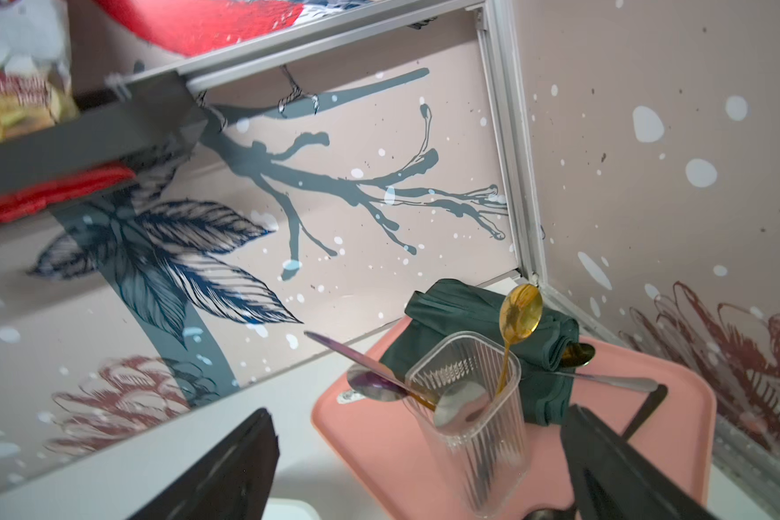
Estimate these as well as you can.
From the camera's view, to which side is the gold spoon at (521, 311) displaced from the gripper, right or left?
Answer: Right.
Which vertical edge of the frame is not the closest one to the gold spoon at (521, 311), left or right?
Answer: Left.
